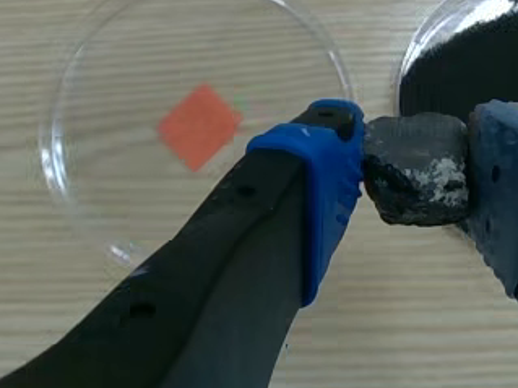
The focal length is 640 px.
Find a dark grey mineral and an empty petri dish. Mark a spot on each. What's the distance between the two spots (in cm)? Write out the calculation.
Dark grey mineral: pixel (413, 177), depth ≈ 14.9 cm
Empty petri dish: pixel (143, 86), depth ≈ 19.3 cm
Gap in the image plane ≈ 8.0 cm
Depth gap = 19.3 - 14.9 = 4.4 cm
Straight-line distance = sqrt(gap in the image plane^2 + depth gap^2) = sqrt(8.0^2 + 4.4^2) = 9.1 cm
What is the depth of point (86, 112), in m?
0.19
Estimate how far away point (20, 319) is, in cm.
18.0
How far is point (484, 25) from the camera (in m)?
0.20
